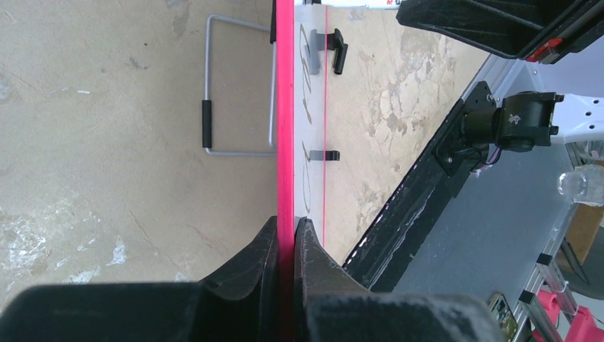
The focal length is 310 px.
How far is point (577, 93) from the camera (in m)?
0.70
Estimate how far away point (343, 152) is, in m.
0.45
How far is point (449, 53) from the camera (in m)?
0.55
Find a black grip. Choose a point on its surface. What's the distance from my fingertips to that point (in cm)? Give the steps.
Where the fingertips would meet: at (290, 224), depth ≈ 14.8 cm
Black grip: at (206, 102), depth ≈ 33.8 cm
Forward = object depth - fingertip depth = 33.8 - 14.8 = 19.0 cm
Right of the fingertips ≈ -10.3 cm
Down from the fingertips ≈ -10.2 cm
Distance = √(forward² + right² + down²) = √(19.0² + (-10.3)² + (-10.2)²) = 23.9 cm
